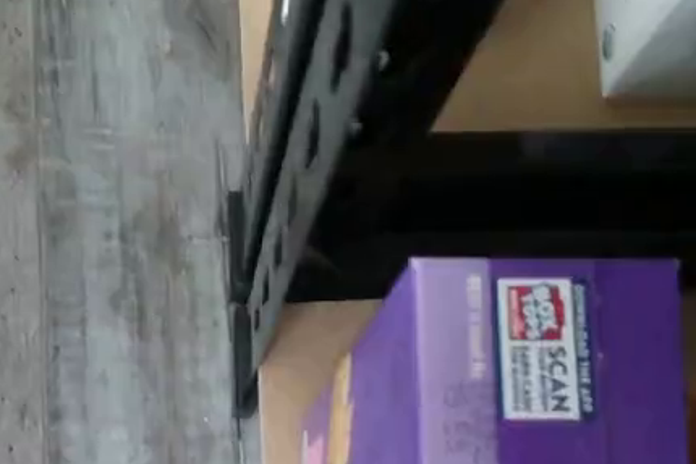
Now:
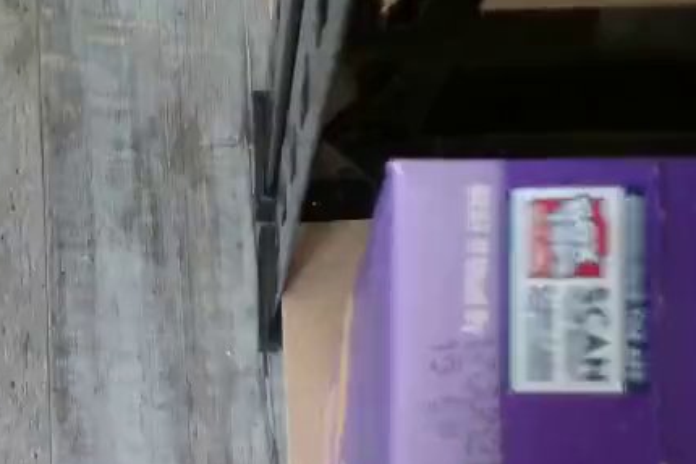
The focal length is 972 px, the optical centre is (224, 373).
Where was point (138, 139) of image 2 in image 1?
[125, 231]
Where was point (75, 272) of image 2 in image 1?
[68, 347]
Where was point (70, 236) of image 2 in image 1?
[64, 316]
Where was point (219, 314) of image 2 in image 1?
[197, 384]
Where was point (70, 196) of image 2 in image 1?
[64, 280]
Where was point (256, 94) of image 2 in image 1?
[231, 194]
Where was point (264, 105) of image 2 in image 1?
[239, 204]
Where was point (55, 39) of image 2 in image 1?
[52, 144]
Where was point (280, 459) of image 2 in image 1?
out of view
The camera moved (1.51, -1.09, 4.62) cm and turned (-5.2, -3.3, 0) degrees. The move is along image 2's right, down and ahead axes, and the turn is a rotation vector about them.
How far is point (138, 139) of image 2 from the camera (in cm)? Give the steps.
In image 1: (125, 231)
Lens distortion: small
Without the rotation = (125, 231) rotated by (5.2, 3.3, 0) degrees = (180, 140)
Parallax in x = 180 − 138 = 42 px
Pixels from centre = 180 − 224 = -44 px
Depth = (focal length × move right − pixels from centre × move ahead) ÷ parallax = (972 × 1.51 − (-44) × 4.62) ÷ 42 = (1467.72 − (-203.28)) ÷ 42 = 1671 ÷ 42 = 39.8 cm
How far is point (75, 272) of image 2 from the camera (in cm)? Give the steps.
In image 1: (68, 347)
Lens distortion: small
Without the rotation = (68, 347) rotated by (5.2, 3.3, 0) degrees = (124, 259)
Parallax in x = 124 − 75 = 49 px
Pixels from centre = 124 − 224 = -100 px
Depth = (focal length × move right − pixels from centre × move ahead) ÷ parallax = (972 × 1.51 − (-100) × 4.62) ÷ 49 = (1467.72 − (-462)) ÷ 49 = 1929.72 ÷ 49 = 39.4 cm
